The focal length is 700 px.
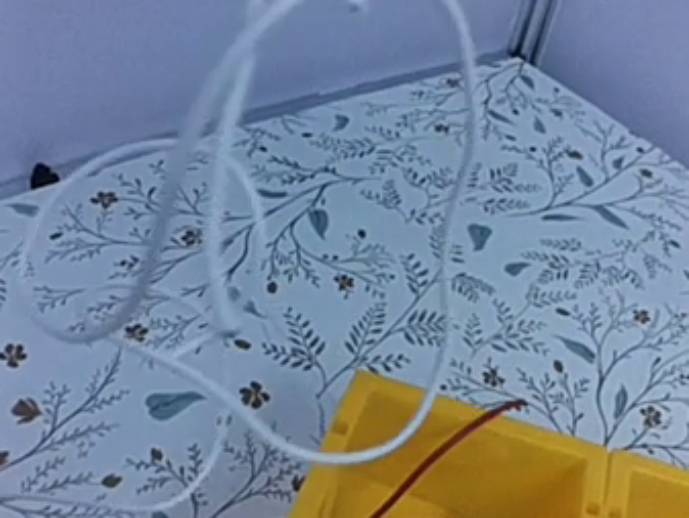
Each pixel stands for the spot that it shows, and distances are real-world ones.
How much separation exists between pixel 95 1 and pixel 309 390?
0.308m

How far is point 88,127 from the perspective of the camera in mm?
519

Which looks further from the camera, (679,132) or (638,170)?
(679,132)

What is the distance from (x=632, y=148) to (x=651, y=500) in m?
0.445

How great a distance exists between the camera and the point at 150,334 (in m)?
0.399

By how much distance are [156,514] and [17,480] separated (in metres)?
0.074

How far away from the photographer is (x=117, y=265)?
435 millimetres

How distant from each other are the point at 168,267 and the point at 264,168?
0.418ft

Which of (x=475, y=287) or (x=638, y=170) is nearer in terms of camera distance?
(x=475, y=287)

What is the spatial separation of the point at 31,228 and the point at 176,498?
22.2 centimetres

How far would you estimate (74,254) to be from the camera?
43.6cm

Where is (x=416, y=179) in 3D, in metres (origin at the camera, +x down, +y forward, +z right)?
(-0.063, 0.548, 0.057)

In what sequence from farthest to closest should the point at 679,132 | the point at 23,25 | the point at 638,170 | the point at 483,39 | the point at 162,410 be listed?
the point at 483,39, the point at 679,132, the point at 638,170, the point at 23,25, the point at 162,410

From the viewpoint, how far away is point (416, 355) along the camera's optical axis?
41.7 cm

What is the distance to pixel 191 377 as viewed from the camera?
37.8 centimetres

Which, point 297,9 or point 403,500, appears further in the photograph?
point 297,9

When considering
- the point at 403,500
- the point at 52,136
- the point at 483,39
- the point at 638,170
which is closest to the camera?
the point at 403,500

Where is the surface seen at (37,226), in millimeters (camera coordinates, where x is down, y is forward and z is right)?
(-20, 447, -210)

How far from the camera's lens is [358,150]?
0.567 meters

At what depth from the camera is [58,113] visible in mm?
492

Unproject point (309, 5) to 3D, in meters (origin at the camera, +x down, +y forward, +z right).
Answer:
(-0.221, 0.582, -0.033)

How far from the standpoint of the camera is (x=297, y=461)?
0.354 metres

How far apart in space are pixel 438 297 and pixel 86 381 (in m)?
0.227
